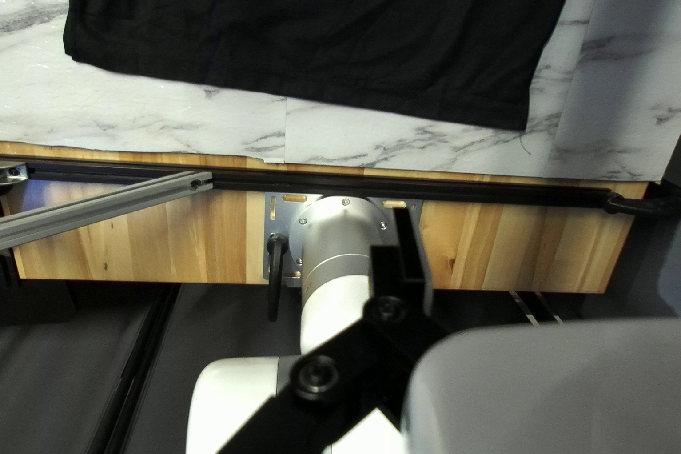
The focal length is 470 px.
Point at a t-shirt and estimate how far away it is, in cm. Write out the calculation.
Location: (415, 45)
Edge pixels: (65, 51), (541, 51)
Apparent span = 541 - 65 = 476 px
Real span ≈ 47.2 cm
Distance = focal length · real span / apparent span = 470 · 47.2 / 476 = 46.6 cm
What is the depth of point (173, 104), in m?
0.48
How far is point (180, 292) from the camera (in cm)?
62.1
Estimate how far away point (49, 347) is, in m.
0.56
